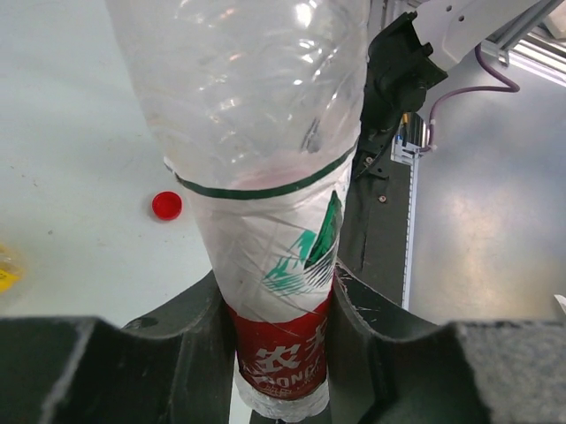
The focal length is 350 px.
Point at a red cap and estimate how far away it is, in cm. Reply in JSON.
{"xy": [168, 203], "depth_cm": 38.7}
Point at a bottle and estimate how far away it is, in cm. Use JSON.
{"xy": [248, 86], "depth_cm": 6.2}
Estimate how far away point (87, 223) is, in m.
0.365
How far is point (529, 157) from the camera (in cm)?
58.3
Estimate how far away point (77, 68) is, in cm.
42.3
